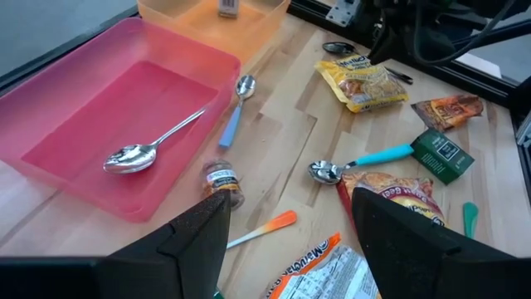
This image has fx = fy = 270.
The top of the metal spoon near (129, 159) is 2.8 cm above the tabletop.
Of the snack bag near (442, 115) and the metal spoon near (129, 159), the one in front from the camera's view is the metal spoon.
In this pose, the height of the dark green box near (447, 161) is 3.2 cm.
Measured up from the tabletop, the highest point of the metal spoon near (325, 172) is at 2.0 cm.
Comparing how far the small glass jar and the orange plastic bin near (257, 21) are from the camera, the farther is the orange plastic bin.
